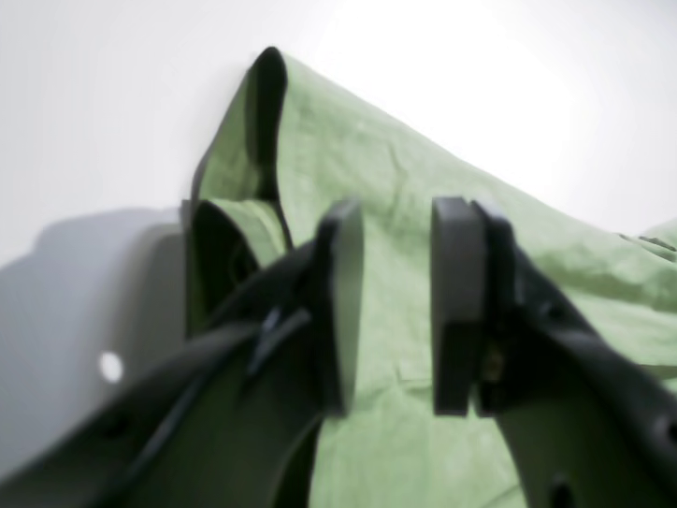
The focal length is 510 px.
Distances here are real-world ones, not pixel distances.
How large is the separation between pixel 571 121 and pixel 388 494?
270 mm

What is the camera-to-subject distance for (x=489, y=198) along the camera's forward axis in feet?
0.86

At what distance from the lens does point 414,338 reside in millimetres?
220

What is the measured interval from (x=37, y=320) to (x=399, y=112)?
171mm

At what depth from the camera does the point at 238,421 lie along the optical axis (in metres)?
0.08

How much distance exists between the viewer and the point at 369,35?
0.25m

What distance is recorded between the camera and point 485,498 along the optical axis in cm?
21.8

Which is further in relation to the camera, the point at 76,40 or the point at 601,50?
the point at 601,50

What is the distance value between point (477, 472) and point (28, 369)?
0.17 meters

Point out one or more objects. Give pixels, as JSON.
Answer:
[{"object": "T-shirt", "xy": [552, 268]}]

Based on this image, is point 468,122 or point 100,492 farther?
point 468,122

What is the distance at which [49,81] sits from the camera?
0.17m

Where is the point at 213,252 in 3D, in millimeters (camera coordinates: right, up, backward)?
(-42, 0, -185)

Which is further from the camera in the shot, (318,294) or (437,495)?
(437,495)

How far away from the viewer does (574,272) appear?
0.29m

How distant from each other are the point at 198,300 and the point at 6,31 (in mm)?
98

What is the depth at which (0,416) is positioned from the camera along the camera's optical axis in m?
0.15

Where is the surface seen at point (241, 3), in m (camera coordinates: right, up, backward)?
(-0.037, 0.100, -0.215)
